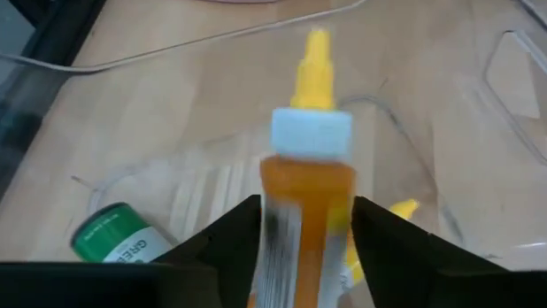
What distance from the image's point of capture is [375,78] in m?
0.238

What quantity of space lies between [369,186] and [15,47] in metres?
0.270

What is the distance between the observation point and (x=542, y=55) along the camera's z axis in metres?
0.259

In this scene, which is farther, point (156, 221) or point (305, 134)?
point (156, 221)

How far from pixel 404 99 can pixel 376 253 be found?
0.184 metres

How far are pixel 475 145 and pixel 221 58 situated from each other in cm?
21.3

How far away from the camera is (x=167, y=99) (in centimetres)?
21.8

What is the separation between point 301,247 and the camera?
0.093 metres

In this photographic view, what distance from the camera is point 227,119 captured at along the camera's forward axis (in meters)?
0.215

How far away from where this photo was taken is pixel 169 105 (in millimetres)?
216

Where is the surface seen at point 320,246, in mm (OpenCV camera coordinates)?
(16, 30, 93)

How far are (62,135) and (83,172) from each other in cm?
3.3

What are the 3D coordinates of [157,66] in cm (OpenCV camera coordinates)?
(-9.2, -6.9, 22.8)

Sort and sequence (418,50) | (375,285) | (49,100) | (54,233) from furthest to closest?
(418,50) → (49,100) → (54,233) → (375,285)

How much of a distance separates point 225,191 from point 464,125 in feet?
0.638

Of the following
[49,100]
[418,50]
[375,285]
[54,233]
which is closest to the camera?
[375,285]

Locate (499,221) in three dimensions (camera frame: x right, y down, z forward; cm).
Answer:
(16.1, 4.8, 19.8)

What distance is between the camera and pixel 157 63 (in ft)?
0.753

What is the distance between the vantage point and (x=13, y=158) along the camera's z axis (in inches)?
7.50

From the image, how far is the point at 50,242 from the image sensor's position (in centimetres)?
17.5

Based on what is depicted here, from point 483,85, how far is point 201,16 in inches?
9.90

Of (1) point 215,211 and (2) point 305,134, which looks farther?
(1) point 215,211

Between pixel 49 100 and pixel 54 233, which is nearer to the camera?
pixel 54 233
